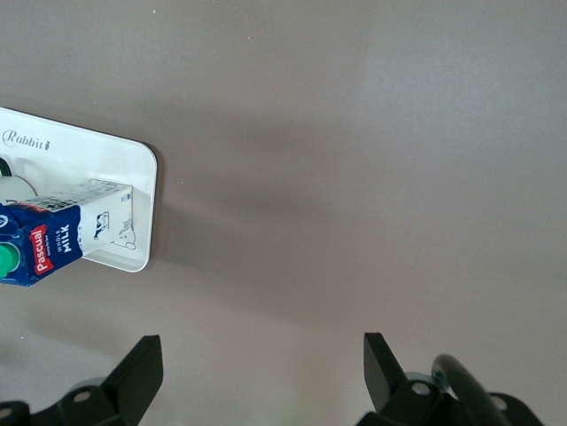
- What's the as-the-crow-flies distance from point (511, 191) to the milk seen at (61, 240)?
- Between point (511, 191) and the milk seen at (61, 240), the distance is 566 mm.
- is the milk seen at (61, 240) behind point (82, 172) depth-wise
- nope
- Am I right that point (527, 217) is closer to the camera than point (413, 332), or not?
- yep
- Point (177, 367) nearer to the lens than point (91, 207)?
- nope
- Estimate the distance from the camera to point (511, 191).
- Point (511, 191) appears at a camera distance of 433 mm.
- How far is point (413, 332) away from point (527, 217)?
- Point (413, 332) and point (527, 217) sit about 224 mm from each other.
- Depth to point (25, 118), please.
- Point (25, 118) appears at a camera distance of 531 mm.
